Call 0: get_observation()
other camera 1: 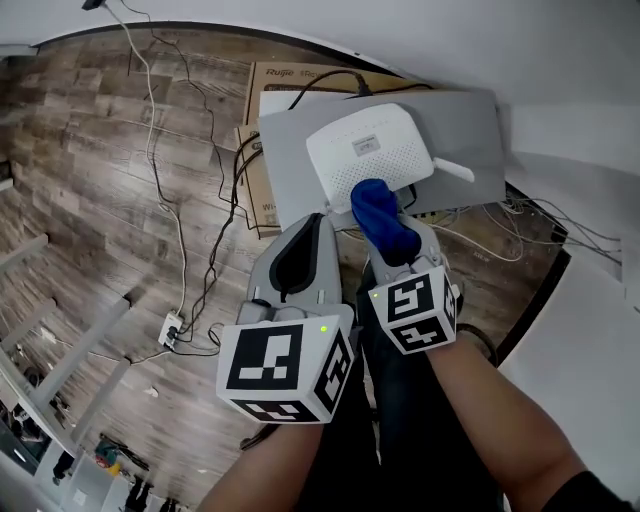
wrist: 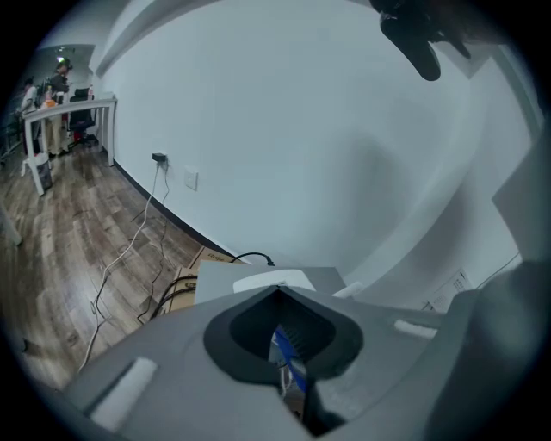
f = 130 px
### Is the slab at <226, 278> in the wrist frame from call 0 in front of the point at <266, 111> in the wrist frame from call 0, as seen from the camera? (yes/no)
yes

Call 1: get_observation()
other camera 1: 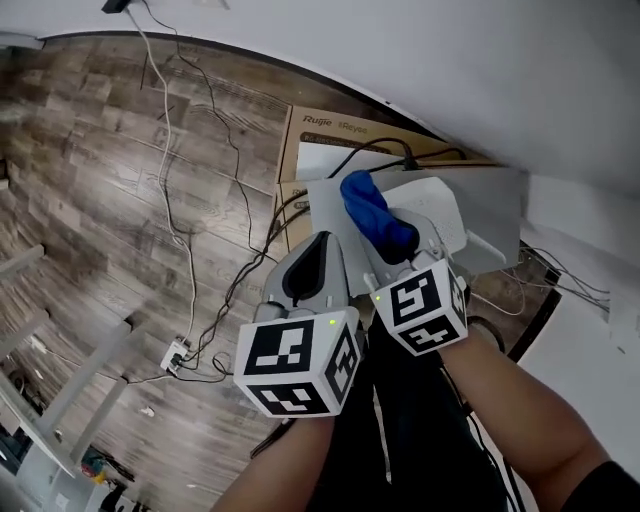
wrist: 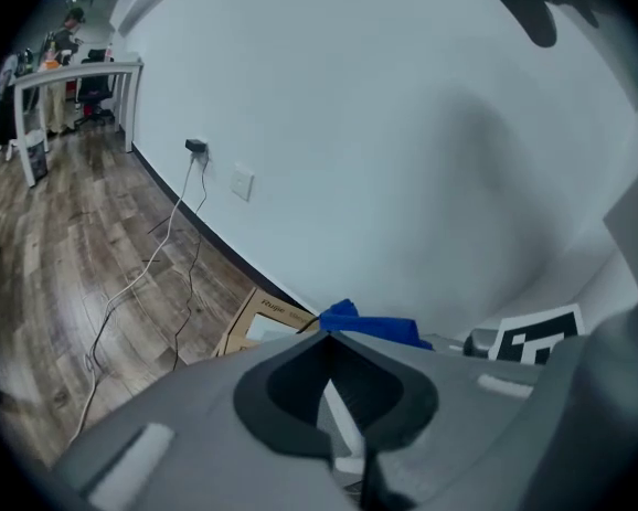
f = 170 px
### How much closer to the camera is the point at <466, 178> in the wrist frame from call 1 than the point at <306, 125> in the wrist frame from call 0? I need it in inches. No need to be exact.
3 inches

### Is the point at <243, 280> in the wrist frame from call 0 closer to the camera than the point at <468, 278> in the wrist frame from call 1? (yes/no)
yes

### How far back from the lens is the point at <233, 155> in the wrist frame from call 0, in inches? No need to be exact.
16 inches

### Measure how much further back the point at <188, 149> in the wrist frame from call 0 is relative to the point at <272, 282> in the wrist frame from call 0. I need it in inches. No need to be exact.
8 inches

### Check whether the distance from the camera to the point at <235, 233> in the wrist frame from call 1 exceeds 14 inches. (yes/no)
yes

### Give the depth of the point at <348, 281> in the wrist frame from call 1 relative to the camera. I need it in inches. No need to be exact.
18 inches

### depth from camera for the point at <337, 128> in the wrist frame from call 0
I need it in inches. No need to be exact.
12 inches

